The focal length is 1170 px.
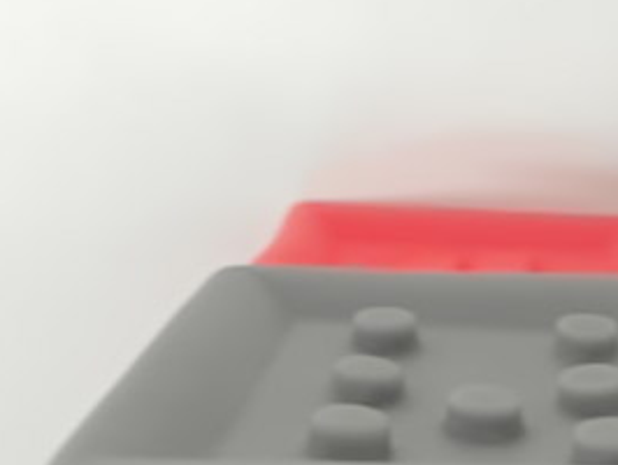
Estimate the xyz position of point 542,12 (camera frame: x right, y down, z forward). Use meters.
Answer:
(0.033, -0.031, 0.169)

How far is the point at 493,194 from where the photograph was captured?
175mm

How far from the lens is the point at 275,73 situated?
0.176 meters

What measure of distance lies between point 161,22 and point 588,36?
61 mm

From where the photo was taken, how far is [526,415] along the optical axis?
0.293 ft

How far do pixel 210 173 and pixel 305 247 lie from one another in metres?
0.027

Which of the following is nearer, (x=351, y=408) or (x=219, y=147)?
(x=351, y=408)

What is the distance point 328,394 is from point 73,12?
100mm

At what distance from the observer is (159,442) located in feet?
0.273

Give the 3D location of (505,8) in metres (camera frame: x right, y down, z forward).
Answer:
(0.028, -0.032, 0.169)

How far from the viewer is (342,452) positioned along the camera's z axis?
82mm

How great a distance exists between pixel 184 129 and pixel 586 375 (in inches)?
3.82

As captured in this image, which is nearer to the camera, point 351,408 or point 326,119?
point 351,408

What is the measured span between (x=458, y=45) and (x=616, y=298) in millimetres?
65

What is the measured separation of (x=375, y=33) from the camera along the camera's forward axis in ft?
0.566

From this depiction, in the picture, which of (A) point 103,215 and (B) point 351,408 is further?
(A) point 103,215

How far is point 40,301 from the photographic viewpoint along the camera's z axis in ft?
0.617

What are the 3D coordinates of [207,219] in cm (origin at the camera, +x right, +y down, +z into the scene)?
(-1.5, -0.2, 18.2)

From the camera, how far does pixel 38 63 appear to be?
18.1 centimetres

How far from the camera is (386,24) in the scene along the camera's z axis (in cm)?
17.2

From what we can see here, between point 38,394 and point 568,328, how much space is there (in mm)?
108
